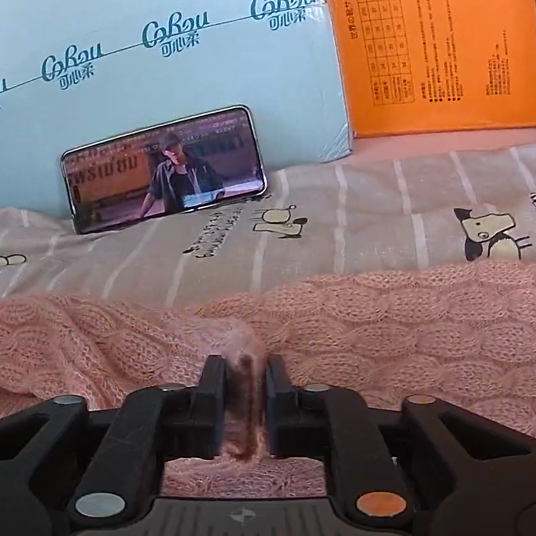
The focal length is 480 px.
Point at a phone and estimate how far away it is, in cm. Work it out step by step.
Pixel: (196, 162)
Edges: (68, 195), (258, 148)
Span in the image = √((258 − 68)² + (195 − 148)²) = 196 px
Actual span ≈ 16.2 cm
Depth = focal length × actual span ÷ span in the image = 480 × 16.2 ÷ 196 = 39.7 cm
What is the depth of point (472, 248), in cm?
22.6
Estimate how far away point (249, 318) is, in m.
0.217
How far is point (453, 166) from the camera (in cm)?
33.2
